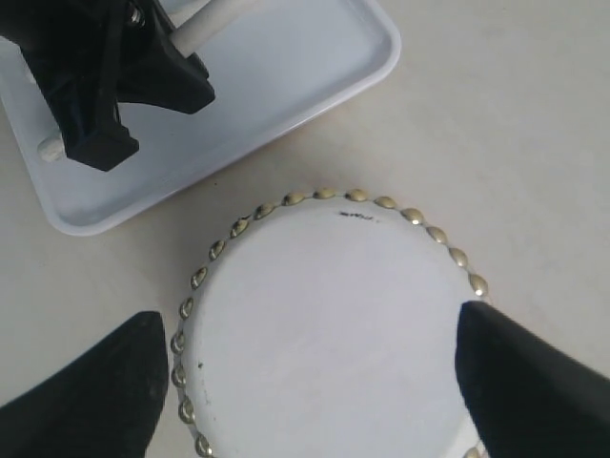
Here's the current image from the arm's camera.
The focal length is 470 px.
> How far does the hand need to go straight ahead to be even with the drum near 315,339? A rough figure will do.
Approx. 4 centimetres.
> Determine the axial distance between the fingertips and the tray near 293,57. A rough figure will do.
Approx. 25 centimetres.
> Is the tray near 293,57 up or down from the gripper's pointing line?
Up.
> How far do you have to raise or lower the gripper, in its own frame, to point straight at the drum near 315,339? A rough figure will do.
Down by 3 centimetres.
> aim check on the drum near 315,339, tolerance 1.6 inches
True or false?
True.
